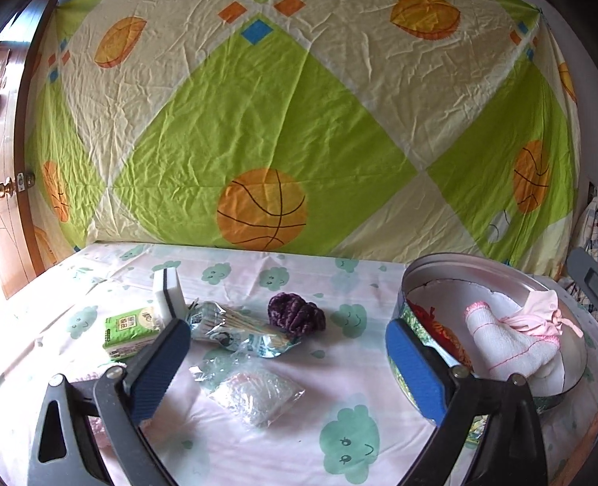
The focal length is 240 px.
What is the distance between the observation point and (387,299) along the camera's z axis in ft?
1.02

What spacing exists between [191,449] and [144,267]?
32.9 centimetres

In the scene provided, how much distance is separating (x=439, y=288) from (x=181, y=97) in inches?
19.19

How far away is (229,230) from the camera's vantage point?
393 mm

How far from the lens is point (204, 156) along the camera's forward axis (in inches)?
13.22

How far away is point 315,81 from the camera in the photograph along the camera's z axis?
286mm

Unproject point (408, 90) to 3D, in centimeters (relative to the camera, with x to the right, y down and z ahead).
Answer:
(16.5, -22.8, 28.0)

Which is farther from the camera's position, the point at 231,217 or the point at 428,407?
the point at 231,217

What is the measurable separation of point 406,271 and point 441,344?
116mm

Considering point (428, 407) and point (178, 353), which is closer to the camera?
point (428, 407)

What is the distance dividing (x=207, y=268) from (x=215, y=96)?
27.3cm

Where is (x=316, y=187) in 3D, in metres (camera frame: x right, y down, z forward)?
(0.026, -0.082, 0.352)

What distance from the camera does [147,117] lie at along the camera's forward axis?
0.31 meters

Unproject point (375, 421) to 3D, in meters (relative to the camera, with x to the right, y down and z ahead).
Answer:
(0.062, 0.139, 0.144)

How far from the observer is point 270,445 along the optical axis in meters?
0.12

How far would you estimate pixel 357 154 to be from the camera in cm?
32.7

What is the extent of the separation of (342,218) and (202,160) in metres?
0.24

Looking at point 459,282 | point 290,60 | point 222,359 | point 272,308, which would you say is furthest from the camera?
point 459,282

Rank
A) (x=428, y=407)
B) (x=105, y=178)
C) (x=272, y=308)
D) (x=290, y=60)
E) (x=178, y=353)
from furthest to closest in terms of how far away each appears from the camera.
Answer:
(x=105, y=178), (x=290, y=60), (x=272, y=308), (x=178, y=353), (x=428, y=407)

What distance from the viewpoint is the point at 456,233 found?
385 millimetres

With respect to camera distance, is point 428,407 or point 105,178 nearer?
point 428,407

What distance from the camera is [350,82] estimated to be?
0.928 feet

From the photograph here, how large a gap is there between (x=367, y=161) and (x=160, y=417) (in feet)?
1.27
